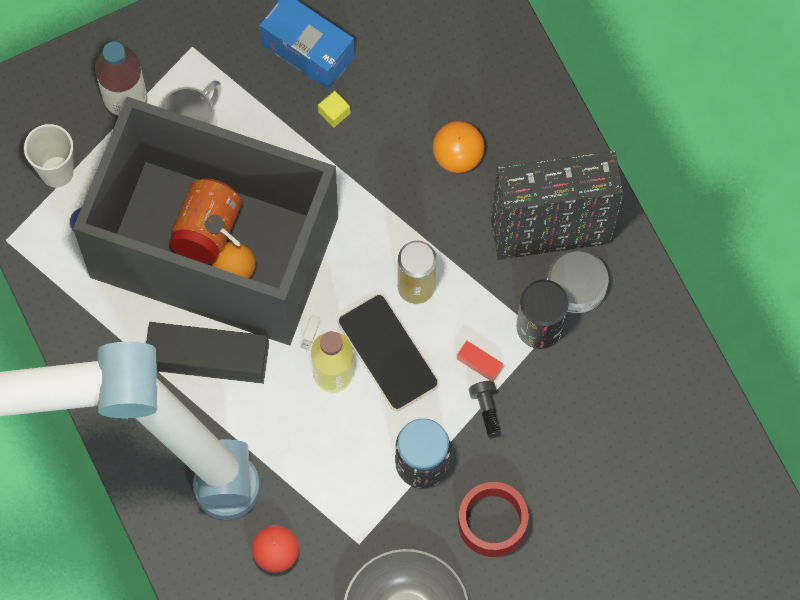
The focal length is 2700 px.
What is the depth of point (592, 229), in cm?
374.5
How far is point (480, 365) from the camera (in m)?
3.743
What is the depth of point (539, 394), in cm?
375.8
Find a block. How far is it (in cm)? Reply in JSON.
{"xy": [334, 109], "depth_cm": 384.4}
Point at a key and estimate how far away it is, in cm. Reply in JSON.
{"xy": [218, 227], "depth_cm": 370.0}
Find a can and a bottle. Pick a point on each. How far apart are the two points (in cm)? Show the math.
Can: at (416, 272), depth ≈ 366.7 cm
Bottle: at (119, 77), depth ≈ 373.8 cm
Difference across the image ≈ 49.2 cm
Depth difference = 373.8 - 366.7 = 7.1 cm
Total distance = √(difference across the image² + depth difference²) = √(49.2² + 7.1²) = 49.7 cm
